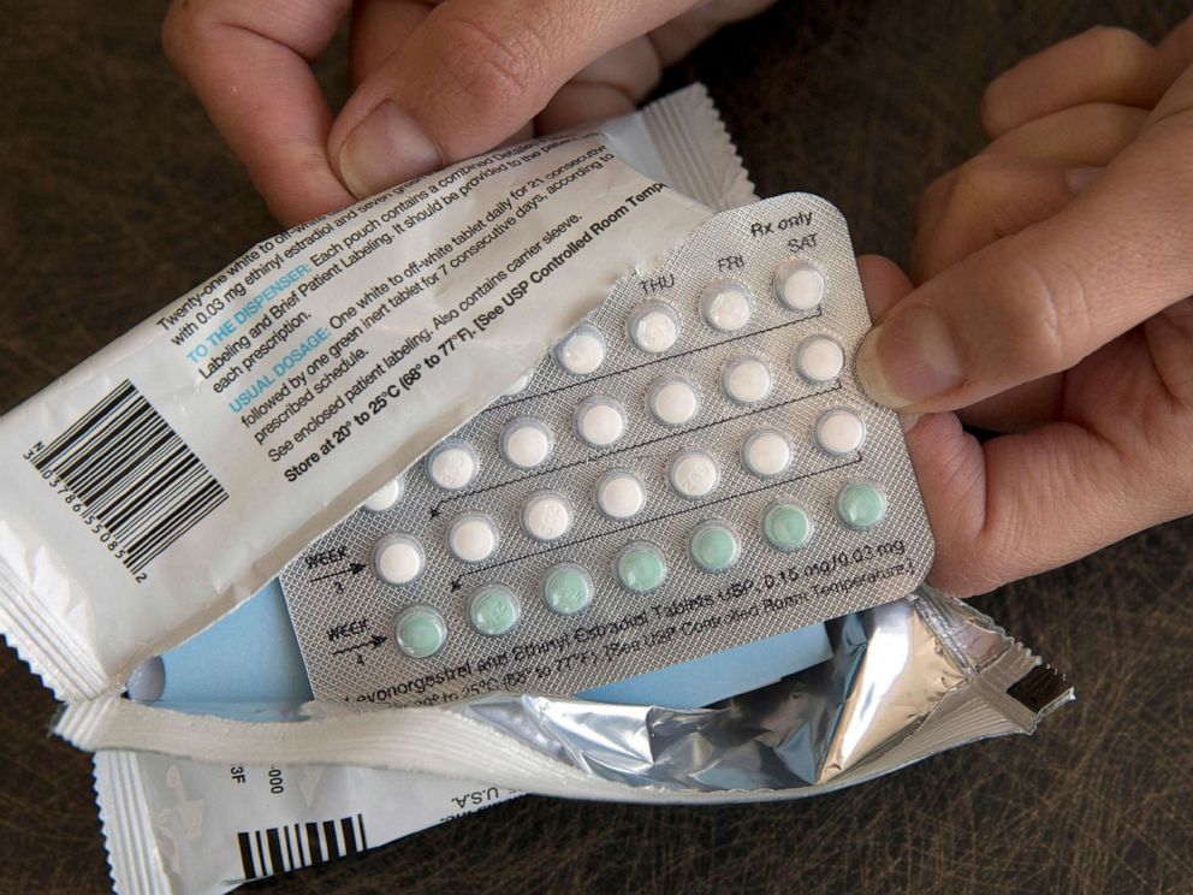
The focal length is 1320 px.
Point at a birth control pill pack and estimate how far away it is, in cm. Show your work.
Position in the image: (637, 487)
Endpoints: (310, 680), (868, 329)
Apparent size = √((868 − 310)² + (680 − 329)²) = 659 px
Physical size ≈ 8.3 cm
Distance = focal length × physical size ÷ apparent size = 1320 × 8.3 ÷ 659 = 16.6 cm
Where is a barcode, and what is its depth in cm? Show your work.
Position in the image: (130, 476)
Endpoints: (77, 421), (185, 532)
Apparent size = √((185 − 77)² + (532 − 421)²) = 155 px
Physical size ≈ 1.8 cm
Distance = focal length × physical size ÷ apparent size = 1320 × 1.8 ÷ 155 = 15.3 cm
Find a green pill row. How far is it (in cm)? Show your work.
Position in the image: (635, 568)
Endpoints: (397, 636), (884, 496)
Apparent size = √((884 − 397)² + (636 − 496)²) = 507 px
Physical size ≈ 6.3 cm
Distance = focal length × physical size ÷ apparent size = 1320 × 6.3 ÷ 507 = 16.4 cm
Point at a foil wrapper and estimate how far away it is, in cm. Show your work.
Position in the image: (656, 753)
Endpoints: (57, 731), (1067, 695)
Apparent size = √((1067 − 57)² + (731 − 695)²) = 1011 px
Physical size ≈ 12.8 cm
Distance = focal length × physical size ÷ apparent size = 1320 × 12.8 ÷ 1011 = 16.7 cm
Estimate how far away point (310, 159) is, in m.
0.182
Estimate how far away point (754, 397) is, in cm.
16.7
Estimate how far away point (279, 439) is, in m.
0.153
